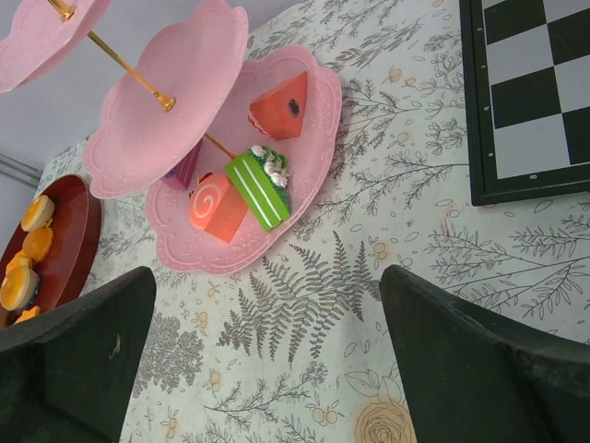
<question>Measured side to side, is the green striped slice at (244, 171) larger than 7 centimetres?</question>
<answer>no</answer>
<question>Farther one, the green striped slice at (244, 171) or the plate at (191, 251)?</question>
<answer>the plate</answer>
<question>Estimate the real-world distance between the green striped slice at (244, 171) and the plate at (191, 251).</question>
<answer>11.2 centimetres</answer>
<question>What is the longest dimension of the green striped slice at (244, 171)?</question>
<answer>7.1 centimetres</answer>
